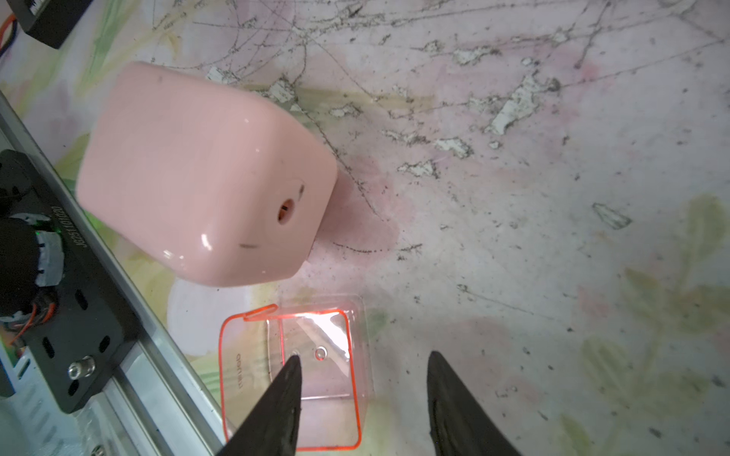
> how wide the pink pencil sharpener @ column 205, row 173 is?
0.050 metres
> What distance separates the pink pencil sharpener @ column 205, row 173 from the camera?
0.067 metres
